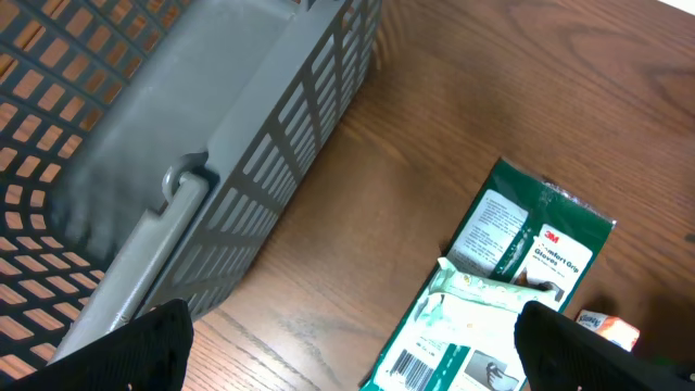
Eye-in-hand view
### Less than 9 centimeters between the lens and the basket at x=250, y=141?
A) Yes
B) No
B)

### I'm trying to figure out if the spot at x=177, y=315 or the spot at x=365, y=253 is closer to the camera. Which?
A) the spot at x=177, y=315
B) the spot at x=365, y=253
A)

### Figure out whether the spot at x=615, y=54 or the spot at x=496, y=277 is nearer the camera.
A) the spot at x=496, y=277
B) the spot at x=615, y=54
A)

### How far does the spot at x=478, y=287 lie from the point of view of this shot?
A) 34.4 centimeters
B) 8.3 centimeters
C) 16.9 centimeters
A)

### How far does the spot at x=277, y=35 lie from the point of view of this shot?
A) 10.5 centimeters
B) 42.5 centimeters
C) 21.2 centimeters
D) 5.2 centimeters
B)

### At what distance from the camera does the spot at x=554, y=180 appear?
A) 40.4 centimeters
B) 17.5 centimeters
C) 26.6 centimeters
A)

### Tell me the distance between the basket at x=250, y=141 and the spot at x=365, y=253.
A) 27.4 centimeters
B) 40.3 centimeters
A)

